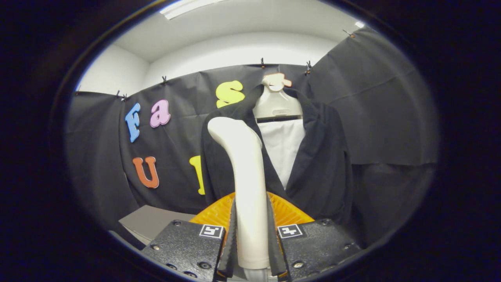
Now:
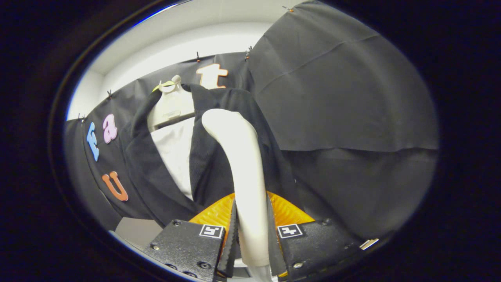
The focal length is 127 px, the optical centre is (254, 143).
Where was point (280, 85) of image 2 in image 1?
[343, 104]
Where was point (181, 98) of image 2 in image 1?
[287, 100]
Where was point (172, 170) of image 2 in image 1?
[273, 162]
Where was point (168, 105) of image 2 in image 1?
[275, 103]
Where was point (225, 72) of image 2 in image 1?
[289, 83]
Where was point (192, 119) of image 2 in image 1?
[300, 120]
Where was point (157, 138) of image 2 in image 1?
[265, 130]
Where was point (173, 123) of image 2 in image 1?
[279, 121]
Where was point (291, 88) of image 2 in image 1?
[353, 108]
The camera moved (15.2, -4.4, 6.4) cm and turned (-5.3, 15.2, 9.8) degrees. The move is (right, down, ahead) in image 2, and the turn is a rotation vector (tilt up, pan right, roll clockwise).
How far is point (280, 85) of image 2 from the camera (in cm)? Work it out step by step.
Match in image 1: (343, 104)
Lens distortion: too large to triangulate
Depth by eye ≈ 51.4 cm
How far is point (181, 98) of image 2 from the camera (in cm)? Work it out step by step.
Match in image 1: (287, 100)
Lens distortion: too large to triangulate
Depth by eye ≈ 24.6 cm
